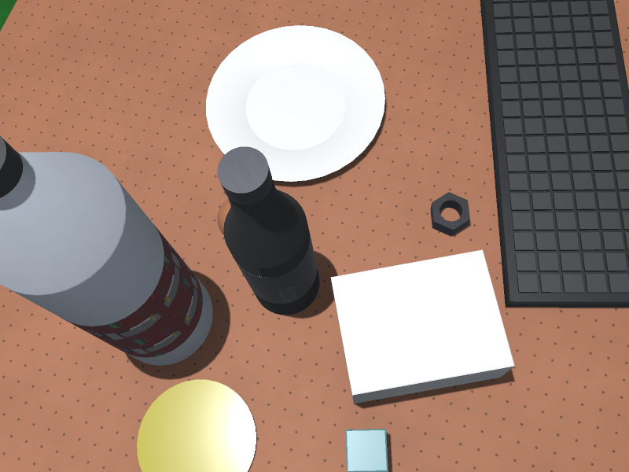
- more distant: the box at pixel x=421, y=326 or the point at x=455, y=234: point at x=455, y=234
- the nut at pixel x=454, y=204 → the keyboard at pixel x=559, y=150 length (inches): 4.3
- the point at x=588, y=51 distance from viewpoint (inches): 25.3
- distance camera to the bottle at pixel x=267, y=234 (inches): 17.1
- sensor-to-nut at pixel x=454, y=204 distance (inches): 23.7
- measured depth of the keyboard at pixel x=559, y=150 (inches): 23.9
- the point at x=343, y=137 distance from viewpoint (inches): 25.0
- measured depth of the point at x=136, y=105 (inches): 26.6
